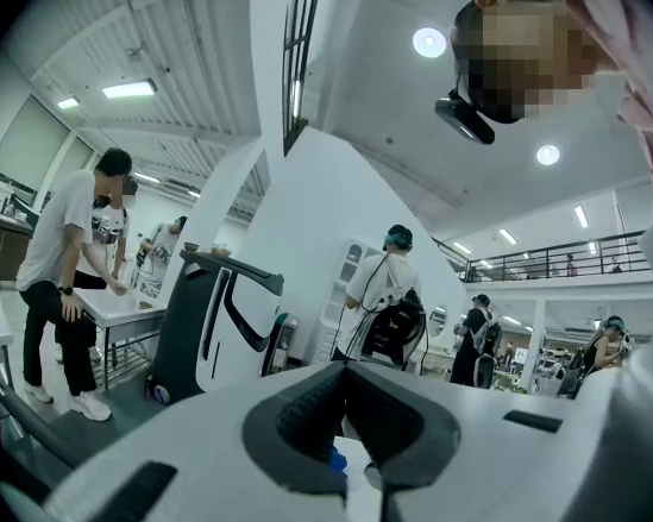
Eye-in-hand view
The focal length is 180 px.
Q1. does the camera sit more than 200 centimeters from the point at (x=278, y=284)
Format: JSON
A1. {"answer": false}

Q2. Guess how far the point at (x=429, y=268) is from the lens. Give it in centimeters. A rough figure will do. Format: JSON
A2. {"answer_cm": 271}

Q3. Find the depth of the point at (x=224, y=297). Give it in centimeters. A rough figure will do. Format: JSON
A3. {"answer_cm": 93}

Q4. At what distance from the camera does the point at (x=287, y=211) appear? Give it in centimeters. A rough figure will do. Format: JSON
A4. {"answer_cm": 245}

